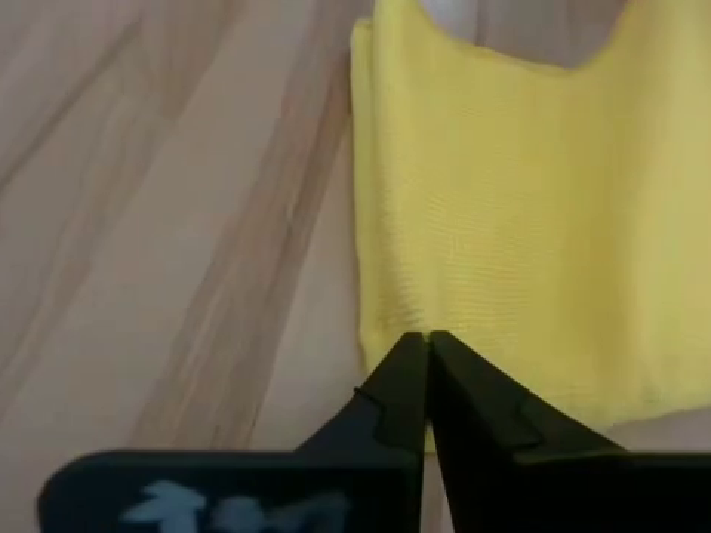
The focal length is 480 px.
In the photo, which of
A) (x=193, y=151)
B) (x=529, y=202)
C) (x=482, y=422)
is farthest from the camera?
(x=529, y=202)

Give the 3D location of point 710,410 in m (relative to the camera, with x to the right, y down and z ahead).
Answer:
(0.114, 0.047, 0.148)

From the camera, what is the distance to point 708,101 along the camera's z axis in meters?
0.18

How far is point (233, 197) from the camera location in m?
0.13

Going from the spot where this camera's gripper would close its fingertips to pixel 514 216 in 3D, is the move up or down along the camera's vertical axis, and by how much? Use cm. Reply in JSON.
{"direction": "up", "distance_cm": 3.5}

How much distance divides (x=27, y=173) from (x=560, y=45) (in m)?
0.23

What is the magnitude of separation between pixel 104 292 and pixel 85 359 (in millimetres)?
15

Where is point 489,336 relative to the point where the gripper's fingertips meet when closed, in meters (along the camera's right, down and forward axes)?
(0.021, 0.001, 0.023)

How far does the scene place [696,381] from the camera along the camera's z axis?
0.442 ft

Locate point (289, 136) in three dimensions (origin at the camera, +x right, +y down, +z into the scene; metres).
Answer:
(-0.020, -0.040, 0.148)

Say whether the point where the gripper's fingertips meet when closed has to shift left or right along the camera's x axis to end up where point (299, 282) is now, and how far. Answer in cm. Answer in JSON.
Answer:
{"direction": "left", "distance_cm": 3.0}

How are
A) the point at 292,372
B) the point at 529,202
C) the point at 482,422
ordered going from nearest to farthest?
the point at 482,422 < the point at 292,372 < the point at 529,202

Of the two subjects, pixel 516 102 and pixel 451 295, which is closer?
pixel 451 295

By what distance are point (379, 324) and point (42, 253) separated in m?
0.08

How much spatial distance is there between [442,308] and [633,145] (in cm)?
9.8

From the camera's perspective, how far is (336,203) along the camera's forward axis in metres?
0.14

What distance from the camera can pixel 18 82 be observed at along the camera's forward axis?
12.8 cm

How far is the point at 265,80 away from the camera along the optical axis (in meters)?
0.15

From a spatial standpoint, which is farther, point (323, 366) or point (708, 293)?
point (708, 293)

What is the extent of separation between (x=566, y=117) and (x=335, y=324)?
120 mm

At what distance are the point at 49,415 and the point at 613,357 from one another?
0.14 metres

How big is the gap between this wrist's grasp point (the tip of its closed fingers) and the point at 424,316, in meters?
0.02

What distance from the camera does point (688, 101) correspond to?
0.17m

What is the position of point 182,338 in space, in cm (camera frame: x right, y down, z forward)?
(-3.9, 1.6, 11.0)

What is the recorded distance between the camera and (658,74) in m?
0.17

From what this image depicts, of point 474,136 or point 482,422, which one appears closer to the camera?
point 482,422

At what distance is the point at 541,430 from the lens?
61mm
